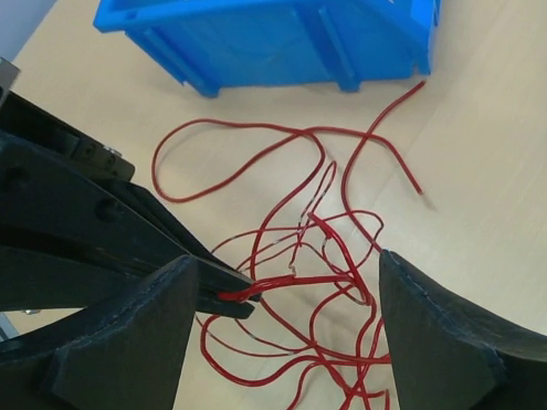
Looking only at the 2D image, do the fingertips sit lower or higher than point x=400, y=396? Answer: higher
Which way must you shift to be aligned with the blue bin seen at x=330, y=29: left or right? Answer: right
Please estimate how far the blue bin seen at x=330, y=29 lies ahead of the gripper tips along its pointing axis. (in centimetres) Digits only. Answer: 18.2
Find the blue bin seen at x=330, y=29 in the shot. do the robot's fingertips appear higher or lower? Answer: lower
